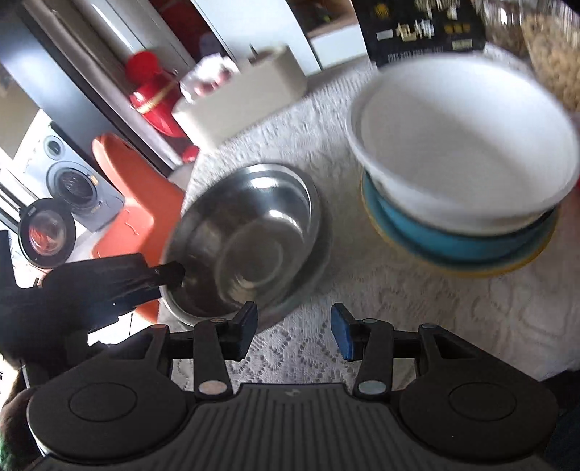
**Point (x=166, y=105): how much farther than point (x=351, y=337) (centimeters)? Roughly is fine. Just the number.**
101

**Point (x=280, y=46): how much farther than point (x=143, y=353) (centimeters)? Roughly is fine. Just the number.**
33

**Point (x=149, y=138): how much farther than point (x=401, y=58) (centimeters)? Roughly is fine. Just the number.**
92

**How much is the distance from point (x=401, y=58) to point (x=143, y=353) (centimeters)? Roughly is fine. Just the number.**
53

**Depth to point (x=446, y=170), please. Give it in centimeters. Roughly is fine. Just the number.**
19

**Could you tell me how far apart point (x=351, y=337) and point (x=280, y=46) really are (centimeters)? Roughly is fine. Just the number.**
50

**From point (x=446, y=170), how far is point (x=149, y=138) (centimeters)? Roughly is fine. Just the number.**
154

